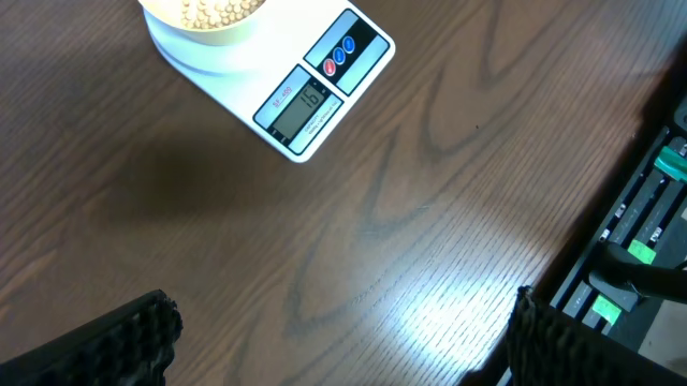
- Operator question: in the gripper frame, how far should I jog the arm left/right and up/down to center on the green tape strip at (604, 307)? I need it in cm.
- 24.1cm to the right, 16.5cm down.
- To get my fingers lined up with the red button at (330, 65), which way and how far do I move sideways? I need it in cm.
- 1.5cm to the left.
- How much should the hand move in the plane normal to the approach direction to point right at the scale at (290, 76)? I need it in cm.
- 5.2cm to the left, 2.8cm up.
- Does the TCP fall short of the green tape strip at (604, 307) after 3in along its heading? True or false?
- True.
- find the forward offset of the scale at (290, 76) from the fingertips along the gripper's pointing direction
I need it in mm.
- 263mm.
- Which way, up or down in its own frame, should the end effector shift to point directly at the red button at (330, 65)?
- Up.
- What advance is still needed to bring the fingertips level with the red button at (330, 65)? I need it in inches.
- 10.8in.
